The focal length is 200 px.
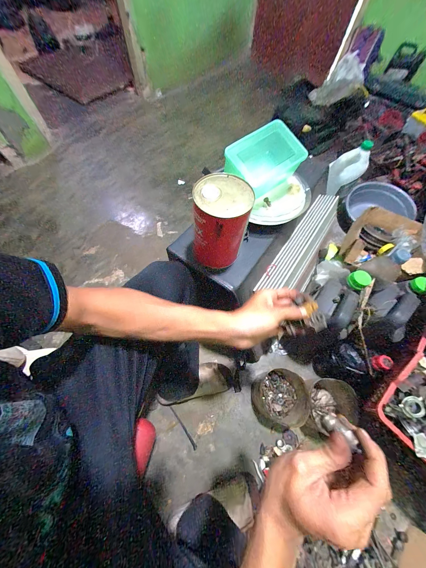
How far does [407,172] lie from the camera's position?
1086 mm

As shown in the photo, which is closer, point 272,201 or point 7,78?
point 272,201

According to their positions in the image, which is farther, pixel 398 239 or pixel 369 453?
pixel 398 239

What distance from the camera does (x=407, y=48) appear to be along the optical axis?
1184mm

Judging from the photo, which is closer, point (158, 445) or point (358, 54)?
point (158, 445)

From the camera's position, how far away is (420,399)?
40.6 cm

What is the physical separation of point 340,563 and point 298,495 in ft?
2.102

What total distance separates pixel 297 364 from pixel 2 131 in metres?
1.864

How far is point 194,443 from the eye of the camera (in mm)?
615

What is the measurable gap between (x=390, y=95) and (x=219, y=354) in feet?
6.432

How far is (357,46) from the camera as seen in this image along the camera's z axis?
1181 mm

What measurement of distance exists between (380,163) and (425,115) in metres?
0.303

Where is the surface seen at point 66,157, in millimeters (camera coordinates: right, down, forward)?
(-916, -786, 1277)

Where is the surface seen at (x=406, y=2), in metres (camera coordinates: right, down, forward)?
(1.013, -1.475, 1.073)

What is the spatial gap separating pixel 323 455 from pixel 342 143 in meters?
1.654

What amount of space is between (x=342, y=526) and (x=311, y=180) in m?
1.658

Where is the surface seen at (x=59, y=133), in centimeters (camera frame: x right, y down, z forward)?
(-89.6, -87.9, 119.7)

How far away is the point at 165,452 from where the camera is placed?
1.964 ft

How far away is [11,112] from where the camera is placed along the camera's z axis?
3.526ft

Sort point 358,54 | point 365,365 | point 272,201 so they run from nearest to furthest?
point 272,201 < point 365,365 < point 358,54

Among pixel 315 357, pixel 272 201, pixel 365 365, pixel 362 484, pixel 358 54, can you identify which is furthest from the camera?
pixel 358 54

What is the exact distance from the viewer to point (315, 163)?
4.420 feet

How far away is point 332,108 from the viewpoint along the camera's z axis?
110.5 centimetres
